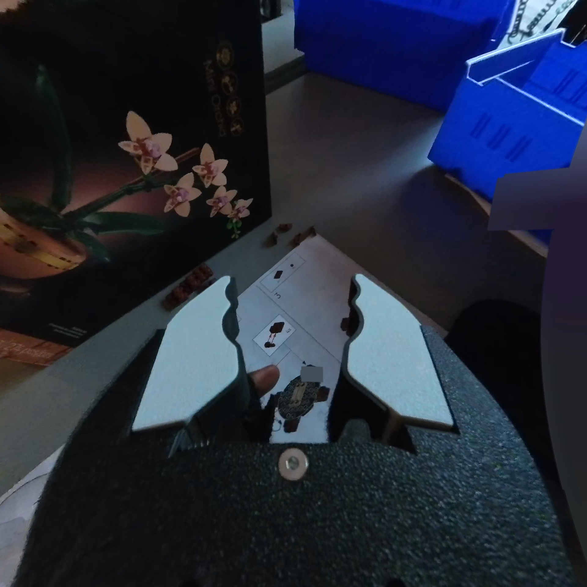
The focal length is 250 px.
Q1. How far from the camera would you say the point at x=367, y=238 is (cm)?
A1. roughly 28.9 cm

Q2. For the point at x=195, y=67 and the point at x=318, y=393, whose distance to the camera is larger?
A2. the point at x=318, y=393

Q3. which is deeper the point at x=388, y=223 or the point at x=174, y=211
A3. the point at x=388, y=223

